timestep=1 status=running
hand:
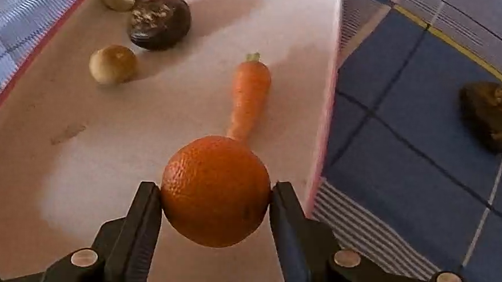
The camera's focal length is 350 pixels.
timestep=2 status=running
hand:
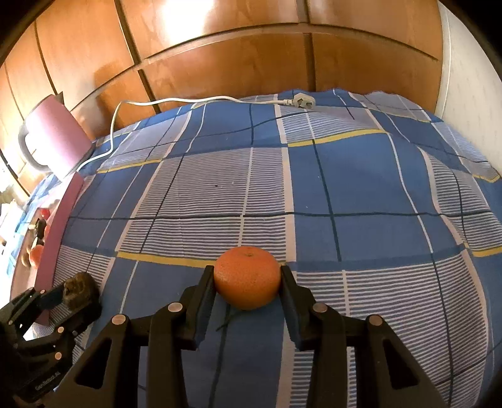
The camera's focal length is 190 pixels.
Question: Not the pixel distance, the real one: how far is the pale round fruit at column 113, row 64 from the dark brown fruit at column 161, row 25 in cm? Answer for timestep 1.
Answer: About 4.1 centimetres, straight-line.

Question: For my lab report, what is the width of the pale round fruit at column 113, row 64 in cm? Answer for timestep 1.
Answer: The pale round fruit at column 113, row 64: about 3.0 centimetres.

